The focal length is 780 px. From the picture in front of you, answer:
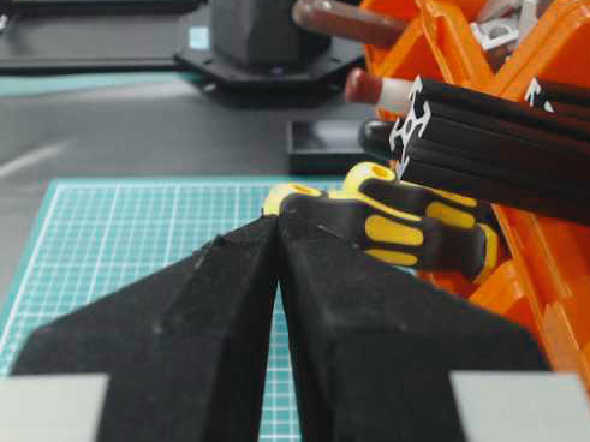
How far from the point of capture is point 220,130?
645mm

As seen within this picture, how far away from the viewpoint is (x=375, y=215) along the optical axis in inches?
12.38

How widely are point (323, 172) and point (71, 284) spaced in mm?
208

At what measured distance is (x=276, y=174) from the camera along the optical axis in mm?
598

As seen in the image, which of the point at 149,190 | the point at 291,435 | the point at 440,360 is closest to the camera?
the point at 440,360

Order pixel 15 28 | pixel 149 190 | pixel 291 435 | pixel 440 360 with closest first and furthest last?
pixel 440 360
pixel 291 435
pixel 149 190
pixel 15 28

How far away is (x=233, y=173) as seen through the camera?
600mm

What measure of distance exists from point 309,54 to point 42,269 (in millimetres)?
300

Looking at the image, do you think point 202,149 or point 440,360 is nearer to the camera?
point 440,360

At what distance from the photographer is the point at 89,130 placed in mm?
646

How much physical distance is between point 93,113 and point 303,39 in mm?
191

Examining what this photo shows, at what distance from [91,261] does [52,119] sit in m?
0.188

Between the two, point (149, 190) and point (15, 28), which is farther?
point (15, 28)

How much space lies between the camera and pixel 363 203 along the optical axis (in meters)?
0.314

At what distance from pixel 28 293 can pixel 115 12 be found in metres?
0.418

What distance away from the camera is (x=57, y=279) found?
512mm

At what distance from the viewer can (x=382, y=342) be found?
0.076 meters

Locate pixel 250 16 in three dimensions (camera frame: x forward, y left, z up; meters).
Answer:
(0.630, 0.036, 0.166)

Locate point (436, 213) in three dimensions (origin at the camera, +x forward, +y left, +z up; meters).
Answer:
(0.334, -0.060, 0.003)

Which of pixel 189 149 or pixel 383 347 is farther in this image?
pixel 189 149

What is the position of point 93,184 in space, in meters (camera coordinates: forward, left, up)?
(0.588, 0.154, 0.028)

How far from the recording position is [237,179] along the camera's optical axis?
1.947 ft

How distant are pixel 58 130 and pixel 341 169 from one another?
0.241 m
